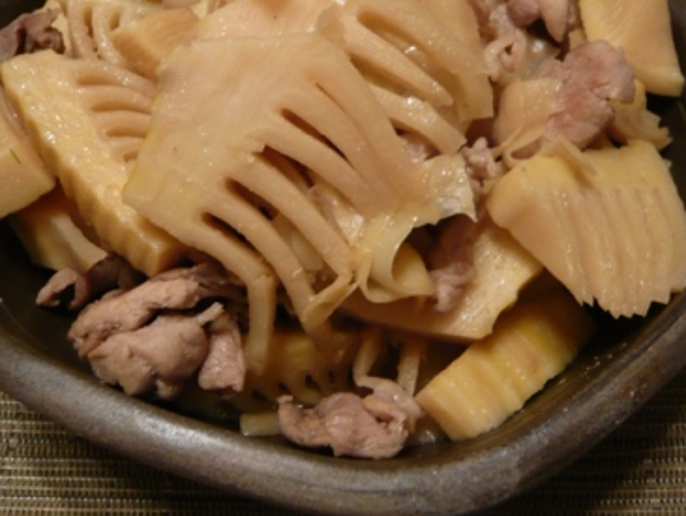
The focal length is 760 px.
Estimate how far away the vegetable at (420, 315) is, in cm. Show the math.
Edges: (364, 320), (514, 239)
Actual size ~ 5.6 cm
Apparent size = sqrt((514 - 364)**2 + (320 - 239)**2) = 170 px
Depth = focal length * actual size / apparent size = 760 * 5.6 / 170 = 25.0 cm
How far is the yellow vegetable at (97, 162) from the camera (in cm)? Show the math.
Edges: (42, 50), (168, 268)
Actual size ~ 8.7 cm
Apparent size = sqrt((168 - 42)**2 + (268 - 50)**2) = 252 px
Depth = focal length * actual size / apparent size = 760 * 8.7 / 252 = 26.2 cm
